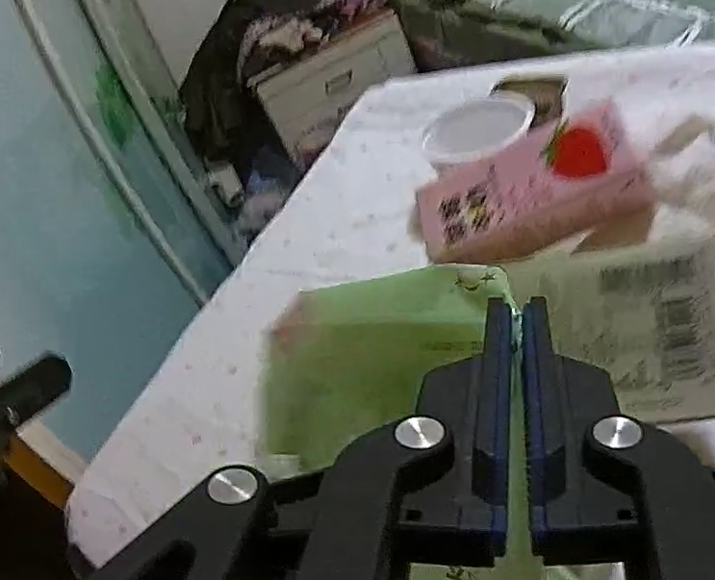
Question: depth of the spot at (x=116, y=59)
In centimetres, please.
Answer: 154

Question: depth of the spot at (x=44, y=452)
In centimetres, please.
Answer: 44

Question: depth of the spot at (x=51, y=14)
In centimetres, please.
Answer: 121

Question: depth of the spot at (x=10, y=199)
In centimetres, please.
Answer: 69

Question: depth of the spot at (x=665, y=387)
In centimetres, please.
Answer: 20

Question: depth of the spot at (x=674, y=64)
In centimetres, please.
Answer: 44

